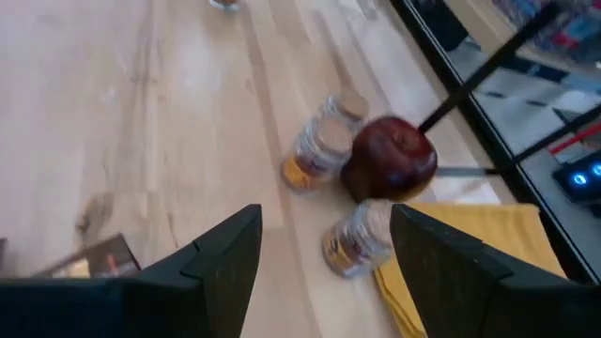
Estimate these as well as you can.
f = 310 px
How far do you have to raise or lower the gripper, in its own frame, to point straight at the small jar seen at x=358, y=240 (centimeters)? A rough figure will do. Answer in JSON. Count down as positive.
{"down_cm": 6}
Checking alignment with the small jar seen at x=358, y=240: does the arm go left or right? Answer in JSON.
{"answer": "right"}
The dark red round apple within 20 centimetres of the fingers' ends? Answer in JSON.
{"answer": true}
